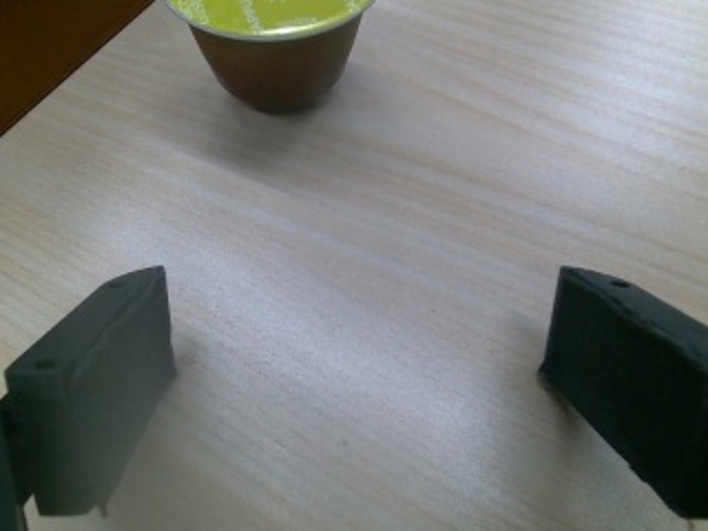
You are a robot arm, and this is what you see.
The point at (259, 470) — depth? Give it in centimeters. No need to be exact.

approximately 9 cm

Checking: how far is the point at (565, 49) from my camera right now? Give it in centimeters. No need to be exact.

approximately 15 cm

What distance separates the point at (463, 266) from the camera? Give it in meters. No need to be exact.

approximately 0.12 m

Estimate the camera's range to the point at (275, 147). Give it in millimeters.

approximately 130 mm

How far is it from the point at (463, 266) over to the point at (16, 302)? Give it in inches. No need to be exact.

approximately 4 in

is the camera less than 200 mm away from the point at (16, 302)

yep

